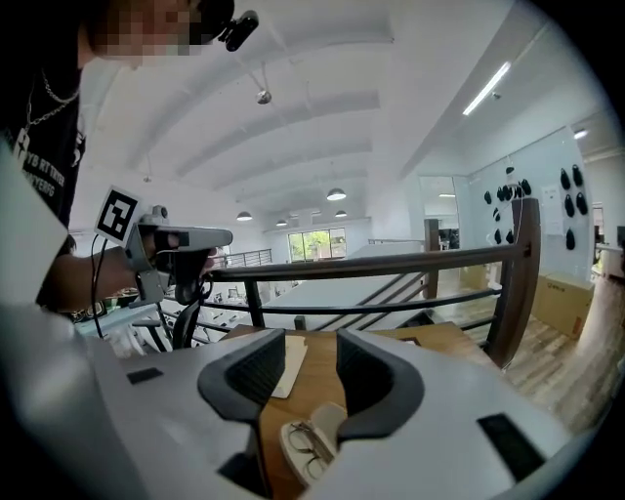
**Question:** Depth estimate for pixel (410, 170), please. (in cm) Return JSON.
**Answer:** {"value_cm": 191.6}

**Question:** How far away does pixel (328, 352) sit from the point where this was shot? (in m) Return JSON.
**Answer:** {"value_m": 0.441}

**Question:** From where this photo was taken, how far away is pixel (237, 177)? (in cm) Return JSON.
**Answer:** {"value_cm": 418.5}

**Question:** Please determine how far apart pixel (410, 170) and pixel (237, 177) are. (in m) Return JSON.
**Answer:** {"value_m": 4.743}

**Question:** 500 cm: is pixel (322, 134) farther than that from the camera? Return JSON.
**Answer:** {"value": false}

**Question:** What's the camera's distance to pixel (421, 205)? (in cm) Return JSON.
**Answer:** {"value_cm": 244.5}

